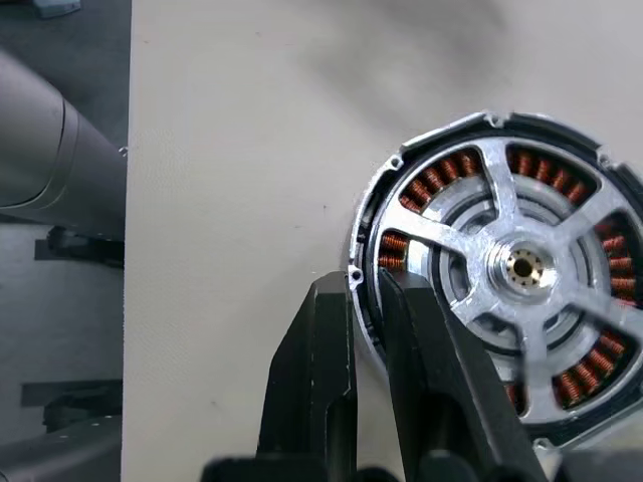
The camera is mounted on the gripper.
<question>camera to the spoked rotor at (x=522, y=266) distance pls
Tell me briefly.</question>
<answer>It's about 4.1 inches away.</answer>
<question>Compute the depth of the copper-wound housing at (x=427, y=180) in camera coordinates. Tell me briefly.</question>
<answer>That's 4.4 inches.</answer>
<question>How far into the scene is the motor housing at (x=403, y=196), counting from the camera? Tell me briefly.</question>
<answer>4.4 inches, roughly.</answer>
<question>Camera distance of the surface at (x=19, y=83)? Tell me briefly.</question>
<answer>Close to 9.1 inches.</answer>
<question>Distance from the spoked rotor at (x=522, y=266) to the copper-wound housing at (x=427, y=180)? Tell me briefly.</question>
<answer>It's about 1.3 inches.</answer>
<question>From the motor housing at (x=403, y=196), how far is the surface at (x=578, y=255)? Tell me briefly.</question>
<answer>I'd say 2.0 inches.</answer>
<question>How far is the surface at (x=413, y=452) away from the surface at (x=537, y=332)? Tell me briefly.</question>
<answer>roughly 2.3 inches</answer>
